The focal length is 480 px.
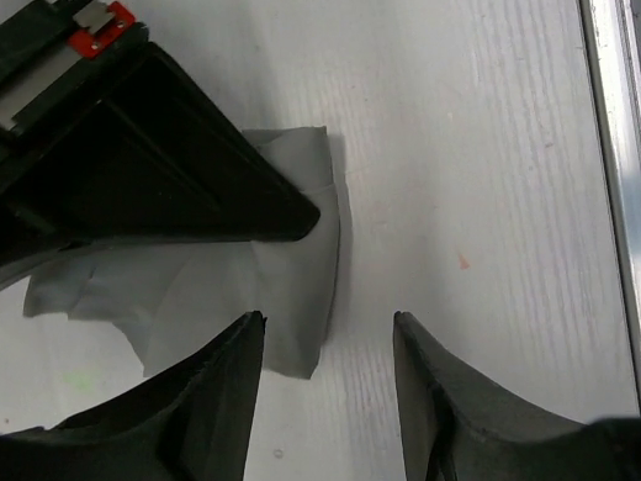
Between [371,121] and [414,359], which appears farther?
[371,121]

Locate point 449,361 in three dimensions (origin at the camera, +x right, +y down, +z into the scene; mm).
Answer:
(27, 26, 100)

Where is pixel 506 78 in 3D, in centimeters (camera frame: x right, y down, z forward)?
(6.9, -6.0, 17.3)

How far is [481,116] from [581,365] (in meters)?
0.102

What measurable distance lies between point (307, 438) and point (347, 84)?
14.9 centimetres

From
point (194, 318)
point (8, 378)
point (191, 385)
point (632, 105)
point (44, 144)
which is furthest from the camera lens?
point (8, 378)

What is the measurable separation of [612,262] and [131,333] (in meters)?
0.205

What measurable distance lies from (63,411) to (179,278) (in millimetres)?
94

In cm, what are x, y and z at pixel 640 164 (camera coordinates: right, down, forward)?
(11.4, -2.7, 16.2)

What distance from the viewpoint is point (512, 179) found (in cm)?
17.6

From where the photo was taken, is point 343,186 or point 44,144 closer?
point 44,144

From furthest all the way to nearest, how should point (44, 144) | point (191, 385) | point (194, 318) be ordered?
point (194, 318) → point (44, 144) → point (191, 385)

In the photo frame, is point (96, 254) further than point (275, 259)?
Yes

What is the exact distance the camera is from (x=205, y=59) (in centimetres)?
20.6

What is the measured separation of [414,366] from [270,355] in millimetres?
115

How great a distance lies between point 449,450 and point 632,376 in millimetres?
143

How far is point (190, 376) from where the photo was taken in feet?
0.311

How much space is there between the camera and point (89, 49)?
136 millimetres

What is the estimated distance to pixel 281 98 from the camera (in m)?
0.198

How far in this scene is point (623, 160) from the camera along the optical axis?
16.3 centimetres

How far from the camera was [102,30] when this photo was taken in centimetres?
13.8

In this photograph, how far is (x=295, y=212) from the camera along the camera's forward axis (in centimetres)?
18.2

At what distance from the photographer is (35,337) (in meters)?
0.242
